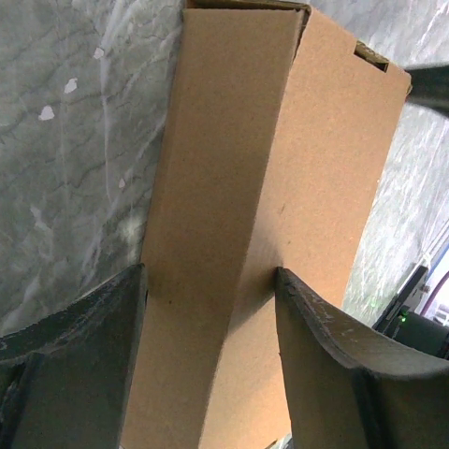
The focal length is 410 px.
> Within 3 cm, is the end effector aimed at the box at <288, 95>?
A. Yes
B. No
B
